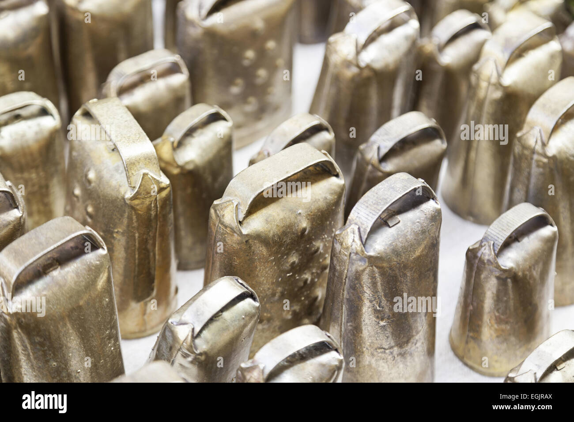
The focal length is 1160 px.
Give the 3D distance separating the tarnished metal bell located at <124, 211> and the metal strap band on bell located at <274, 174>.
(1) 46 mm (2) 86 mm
2

